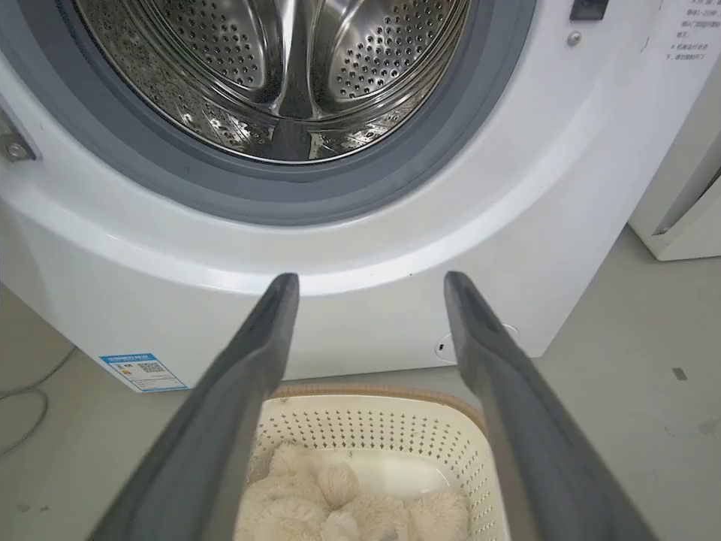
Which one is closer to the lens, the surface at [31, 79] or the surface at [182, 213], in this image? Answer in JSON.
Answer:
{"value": "surface at [31, 79]"}
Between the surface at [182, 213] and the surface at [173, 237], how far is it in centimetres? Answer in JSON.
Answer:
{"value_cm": 3.3}
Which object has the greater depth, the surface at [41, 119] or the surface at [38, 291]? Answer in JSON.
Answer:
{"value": "surface at [38, 291]"}
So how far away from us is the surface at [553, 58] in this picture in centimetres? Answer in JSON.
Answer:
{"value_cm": 24.0}
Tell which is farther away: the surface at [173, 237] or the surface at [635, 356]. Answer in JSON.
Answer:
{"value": "surface at [635, 356]"}
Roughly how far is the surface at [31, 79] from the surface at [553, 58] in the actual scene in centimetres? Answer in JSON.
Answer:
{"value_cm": 35.5}
